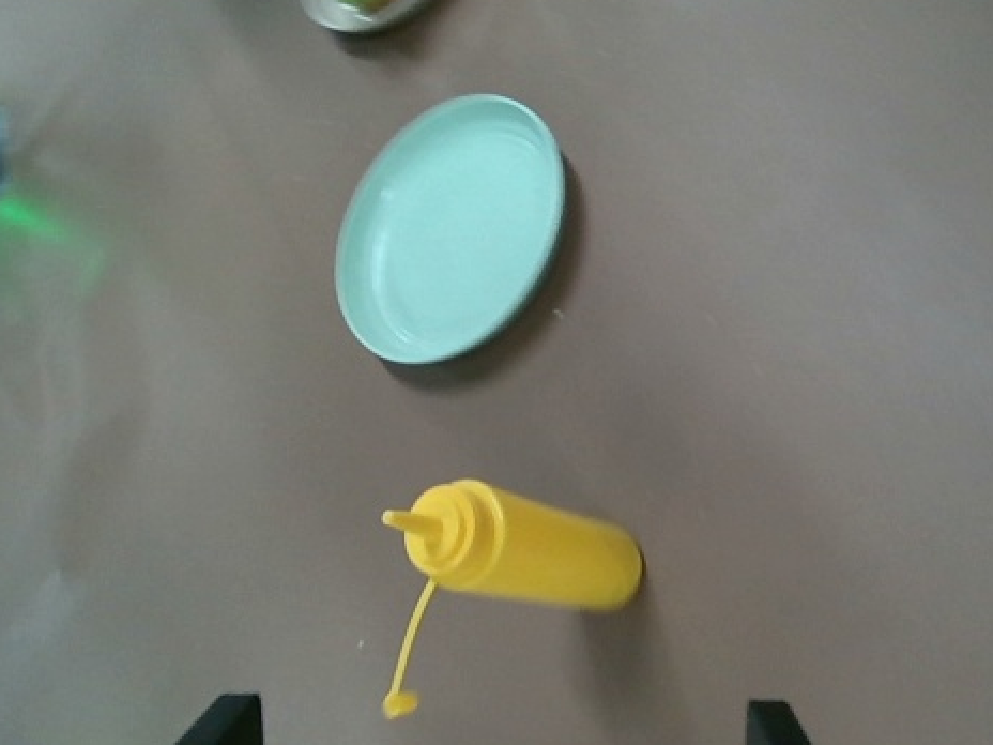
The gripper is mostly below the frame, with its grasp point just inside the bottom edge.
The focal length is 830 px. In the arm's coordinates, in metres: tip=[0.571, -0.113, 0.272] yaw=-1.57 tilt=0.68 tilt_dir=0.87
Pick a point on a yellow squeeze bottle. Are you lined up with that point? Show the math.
Yellow squeeze bottle: pixel (482, 540)
Spot straight below the gripper: (850, 686)
Error right in the picture ≈ -0.107 m
Error up in the picture ≈ 0.061 m
Picture right, in the arm's axes = (cos(yaw), sin(yaw)) = (cos(-1.57), sin(-1.57)) = (0.001, -1.000)
Picture up, in the arm's axes = (-sin(yaw), cos(yaw)) = (1.000, 0.001)
Move = error right × picture right + error up × picture up = -0.107 × (0.001, -1.000) + 0.061 × (1.000, 0.001) = (0.061, 0.107) m
Target = tip + move = (0.571, -0.113) + (0.061, 0.107) = (0.632, -0.006) m
Length of the move = √(0.061² + 0.107²) = 0.123 m
Lined up (within 0.02 m)? 0.123 ≥ 0.02, so no
